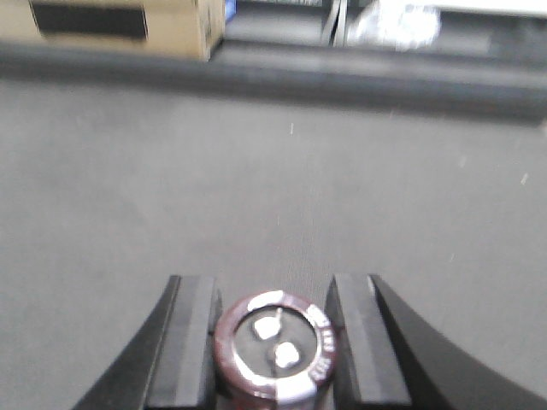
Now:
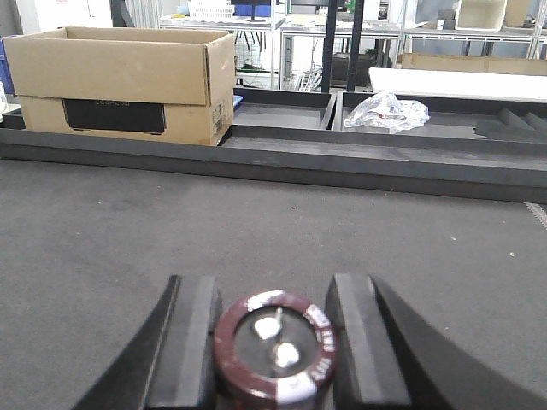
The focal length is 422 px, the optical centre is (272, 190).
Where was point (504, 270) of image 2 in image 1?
[516, 196]
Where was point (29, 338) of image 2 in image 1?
[5, 268]
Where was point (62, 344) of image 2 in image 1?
[41, 274]
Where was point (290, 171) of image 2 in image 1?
[287, 88]
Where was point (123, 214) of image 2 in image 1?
[104, 135]
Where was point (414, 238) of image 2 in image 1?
[421, 162]
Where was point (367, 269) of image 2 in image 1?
[370, 195]
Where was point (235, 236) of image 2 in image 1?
[227, 159]
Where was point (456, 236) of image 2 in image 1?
[466, 159]
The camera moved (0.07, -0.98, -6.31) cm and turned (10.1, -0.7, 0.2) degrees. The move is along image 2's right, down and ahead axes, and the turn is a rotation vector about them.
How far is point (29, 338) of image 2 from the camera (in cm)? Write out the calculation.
In image 1: (5, 268)
Lens distortion: small
Without the rotation = (5, 268) rotated by (-10.1, 0.7, -0.2) degrees = (-1, 348)
Shift in x = -1 - 29 = -30 px
Pixels from centre = -1 - 272 = -273 px
Depth = (focal length · move right - pixels from centre · move ahead) / shift = (422 · 0.07 - (-273) · (-6.31)) / (-30) = (29.54 - 1722.63) / (-30) = -1693.09 / (-30) = 56.4 cm
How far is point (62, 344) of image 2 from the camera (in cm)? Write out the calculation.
In image 1: (41, 274)
Lens distortion: small
Without the rotation = (41, 274) rotated by (-10.1, 0.7, -0.2) degrees = (36, 355)
Shift in x = 36 - 62 = -26 px
Pixels from centre = 36 - 272 = -236 px
Depth = (focal length · move right - pixels from centre · move ahead) / shift = (422 · 0.07 - (-236) · (-6.31)) / (-26) = (29.54 - 1489.16) / (-26) = -1459.62 / (-26) = 56.1 cm
